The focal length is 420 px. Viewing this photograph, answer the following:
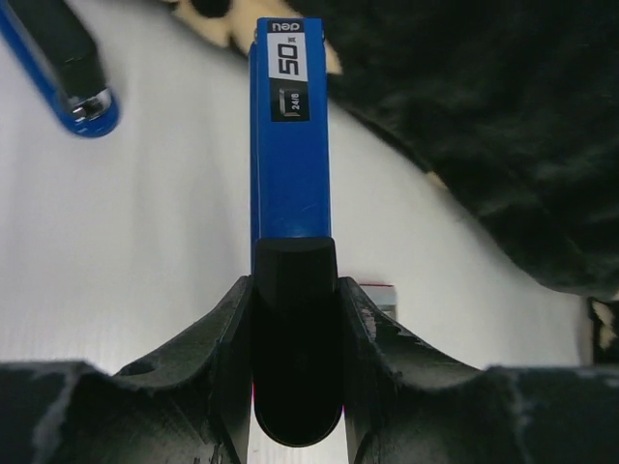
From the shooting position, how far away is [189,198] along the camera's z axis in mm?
264

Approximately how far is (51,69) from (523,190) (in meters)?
0.289

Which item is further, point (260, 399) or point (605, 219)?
point (605, 219)

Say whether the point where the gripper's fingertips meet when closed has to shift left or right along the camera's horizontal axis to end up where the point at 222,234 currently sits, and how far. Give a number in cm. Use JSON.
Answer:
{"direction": "left", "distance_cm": 5.2}

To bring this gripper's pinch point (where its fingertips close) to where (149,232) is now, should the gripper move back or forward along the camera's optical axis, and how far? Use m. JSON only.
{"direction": "forward", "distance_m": 0.101}

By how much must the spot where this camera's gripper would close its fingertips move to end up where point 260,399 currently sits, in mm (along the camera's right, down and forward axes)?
(-11, 31, -26)

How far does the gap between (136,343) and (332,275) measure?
0.158 metres

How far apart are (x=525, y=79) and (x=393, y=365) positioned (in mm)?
217

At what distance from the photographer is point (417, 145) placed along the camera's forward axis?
11.66 inches

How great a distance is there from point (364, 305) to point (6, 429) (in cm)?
9.0

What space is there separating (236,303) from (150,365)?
0.041 metres

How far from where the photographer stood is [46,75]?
0.768 ft

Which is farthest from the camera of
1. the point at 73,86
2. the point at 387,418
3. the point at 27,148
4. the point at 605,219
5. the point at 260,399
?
the point at 605,219

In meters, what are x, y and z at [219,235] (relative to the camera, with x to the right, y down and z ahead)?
(-0.057, 0.002, 0.264)

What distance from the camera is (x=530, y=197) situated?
285 millimetres

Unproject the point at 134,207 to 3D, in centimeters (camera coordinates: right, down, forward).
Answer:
(-10.6, -1.5, 25.1)

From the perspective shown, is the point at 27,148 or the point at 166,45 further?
the point at 166,45

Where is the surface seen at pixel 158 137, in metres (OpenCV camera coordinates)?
(-0.097, -0.061, 0.266)

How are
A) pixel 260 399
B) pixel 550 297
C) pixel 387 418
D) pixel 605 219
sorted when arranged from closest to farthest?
pixel 387 418 → pixel 260 399 → pixel 605 219 → pixel 550 297

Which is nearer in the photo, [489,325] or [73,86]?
[73,86]

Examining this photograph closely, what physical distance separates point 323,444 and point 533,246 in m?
0.193

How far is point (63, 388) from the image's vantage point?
0.111 ft

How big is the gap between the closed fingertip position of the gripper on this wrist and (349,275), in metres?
0.144

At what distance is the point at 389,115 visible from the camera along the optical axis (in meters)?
0.287

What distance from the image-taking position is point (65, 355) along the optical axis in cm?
22.0

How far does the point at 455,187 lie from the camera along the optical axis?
300mm

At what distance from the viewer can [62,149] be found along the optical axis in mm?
245
